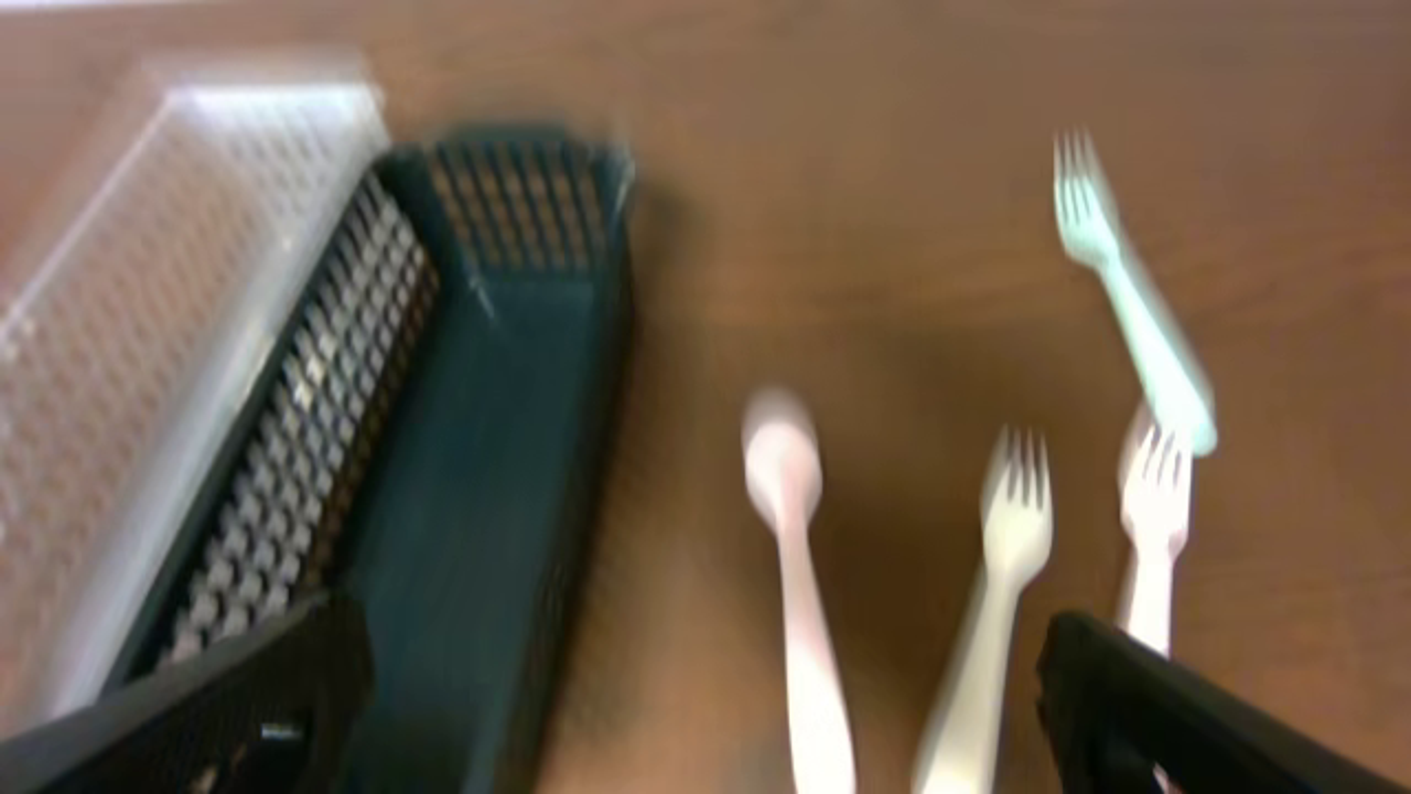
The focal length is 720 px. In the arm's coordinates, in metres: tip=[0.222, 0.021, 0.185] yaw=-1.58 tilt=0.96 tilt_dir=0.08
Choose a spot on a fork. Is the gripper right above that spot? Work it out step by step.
Fork: pixel (1094, 239)
Going straight down, the gripper lands at: (765, 751)
Offset right in the image ~ 0.176 m
Offset up in the image ~ 0.235 m
Image right, in the arm's axes = (cos(yaw), sin(yaw)) = (cos(-1.58), sin(-1.58)) = (-0.009, -1.000)
Image up, in the arm's axes = (-sin(yaw), cos(yaw)) = (1.000, -0.009)
Move = offset right * image right + offset up * image up = 0.176 * (-0.009, -1.000) + 0.235 * (1.000, -0.009) = (0.233, -0.178) m
Target = tip + move = (0.222, 0.021) + (0.233, -0.178) = (0.455, -0.157) m
Distance to move = sqrt(0.233**2 + (-0.178)**2) = 0.293 m
Lined up (within 0.02 m)? 0.293 >= 0.02, so no
